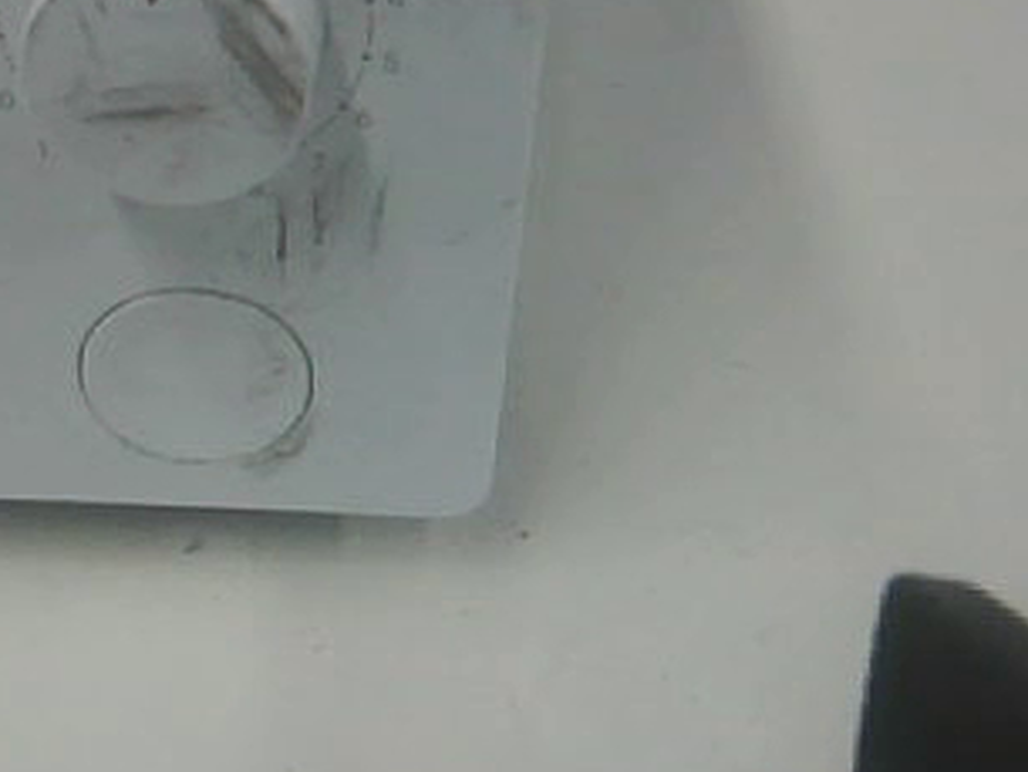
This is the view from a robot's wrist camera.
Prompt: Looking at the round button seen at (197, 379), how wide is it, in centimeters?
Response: about 3.5 centimetres

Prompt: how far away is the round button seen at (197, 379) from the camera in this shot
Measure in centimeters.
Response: about 25.5 centimetres

